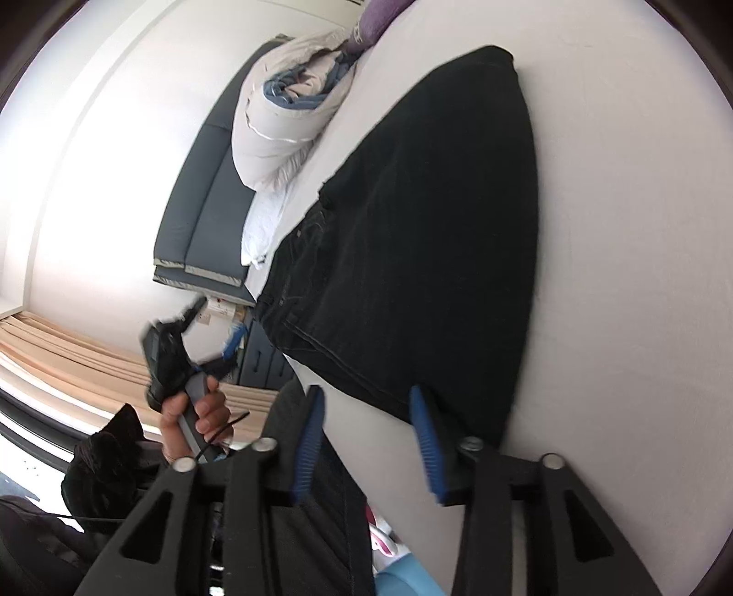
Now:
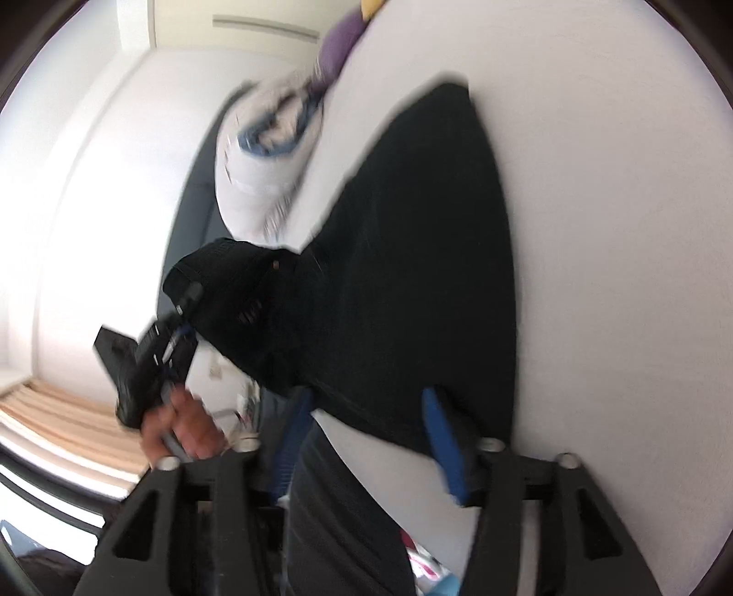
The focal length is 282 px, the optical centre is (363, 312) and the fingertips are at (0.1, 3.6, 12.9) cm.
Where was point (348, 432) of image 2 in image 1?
[340, 399]
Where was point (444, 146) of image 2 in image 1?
[483, 109]
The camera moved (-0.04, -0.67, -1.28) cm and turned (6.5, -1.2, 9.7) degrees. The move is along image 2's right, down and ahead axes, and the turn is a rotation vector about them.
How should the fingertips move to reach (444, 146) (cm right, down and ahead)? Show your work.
In image 1: (483, 109)
Lens distortion: too large to triangulate
Estimated depth ≈ 13.0 cm
Right of the camera ≈ 4.4 cm
Down from the camera ≈ -9.2 cm
From the fingertips = (right, down, depth) - fingertips = (4.4, -9.2, 13.0) - (0.1, 3.6, 12.9) = (4.3, -12.8, 0.1) cm
Between the fingers? no
